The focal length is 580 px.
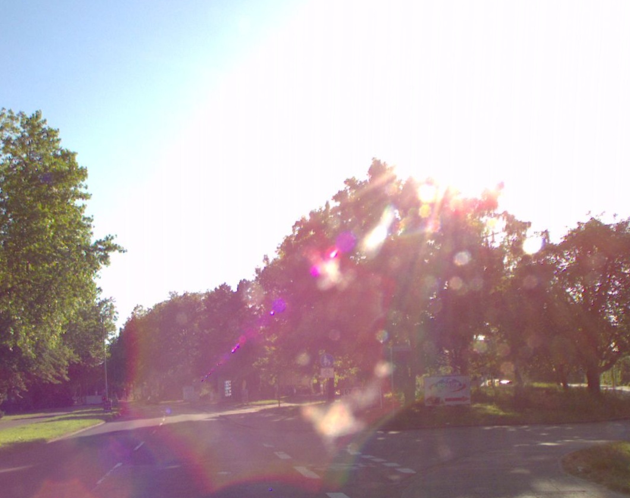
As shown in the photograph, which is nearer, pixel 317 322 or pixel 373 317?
pixel 373 317

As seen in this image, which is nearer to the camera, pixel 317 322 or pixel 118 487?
pixel 118 487

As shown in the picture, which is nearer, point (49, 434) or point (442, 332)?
point (49, 434)

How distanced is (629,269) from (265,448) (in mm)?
23231

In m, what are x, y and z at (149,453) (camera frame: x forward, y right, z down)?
(14.01, -4.31, 5.17)

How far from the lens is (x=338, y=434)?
19751 millimetres

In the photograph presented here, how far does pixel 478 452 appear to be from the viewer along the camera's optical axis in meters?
12.9

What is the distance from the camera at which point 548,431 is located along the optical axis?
62.8 ft

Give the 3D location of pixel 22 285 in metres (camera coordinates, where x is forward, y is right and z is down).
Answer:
(29.45, -15.89, 1.60)

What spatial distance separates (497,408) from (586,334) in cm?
634

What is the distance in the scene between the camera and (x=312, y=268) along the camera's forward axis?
29.9 m

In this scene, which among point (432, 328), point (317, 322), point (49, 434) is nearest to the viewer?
point (49, 434)

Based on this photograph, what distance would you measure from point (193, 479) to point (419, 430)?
1324cm

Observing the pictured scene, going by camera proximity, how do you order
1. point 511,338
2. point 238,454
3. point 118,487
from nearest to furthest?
1. point 118,487
2. point 238,454
3. point 511,338

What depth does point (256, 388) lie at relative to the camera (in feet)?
207

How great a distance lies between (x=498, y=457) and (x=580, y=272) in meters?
21.5

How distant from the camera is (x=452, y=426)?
22245 millimetres

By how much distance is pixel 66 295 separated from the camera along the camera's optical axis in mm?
35080

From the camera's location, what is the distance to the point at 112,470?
10.7 metres

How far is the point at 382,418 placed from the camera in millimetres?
23619

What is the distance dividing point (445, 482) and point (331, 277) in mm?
21298

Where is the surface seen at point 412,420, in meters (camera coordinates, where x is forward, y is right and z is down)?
(23.18, 3.76, 6.63)

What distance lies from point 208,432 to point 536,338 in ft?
76.5
